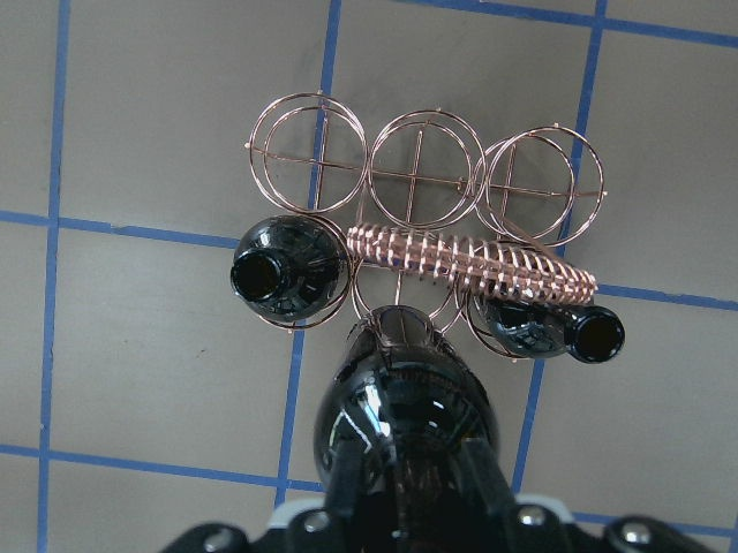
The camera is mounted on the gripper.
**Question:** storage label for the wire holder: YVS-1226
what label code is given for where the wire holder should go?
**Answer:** the wire holder should go to YVS-1226.

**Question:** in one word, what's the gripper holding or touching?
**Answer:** bottle

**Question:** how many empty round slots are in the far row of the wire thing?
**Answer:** three

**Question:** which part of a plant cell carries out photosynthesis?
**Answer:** the chloroplast

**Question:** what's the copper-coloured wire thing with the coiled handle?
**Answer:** a wine bottle rack

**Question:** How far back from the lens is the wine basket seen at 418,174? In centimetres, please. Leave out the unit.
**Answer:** 49.9

